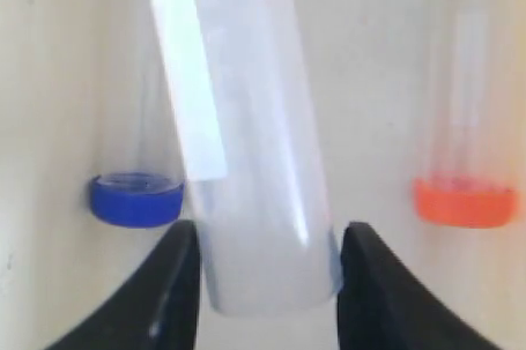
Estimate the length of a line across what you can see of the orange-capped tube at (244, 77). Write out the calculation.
Real size ≈ 2.8 cm
Edge pixels: (168, 93), (305, 66)
Apparent size = √((305 − 168)² + (93 − 66)²) = 140 px
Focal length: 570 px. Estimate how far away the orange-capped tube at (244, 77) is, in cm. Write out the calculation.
Depth = focal length × real size / apparent size = 570 × 2.8 / 140 = 11.4 cm
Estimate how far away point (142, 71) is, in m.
0.223
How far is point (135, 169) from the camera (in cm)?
22.8
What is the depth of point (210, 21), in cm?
10.7
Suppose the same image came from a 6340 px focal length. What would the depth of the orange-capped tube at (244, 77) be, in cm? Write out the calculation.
Depth = focal length × real size / apparent size = 6340 × 2.8 / 140 = 126.8 cm
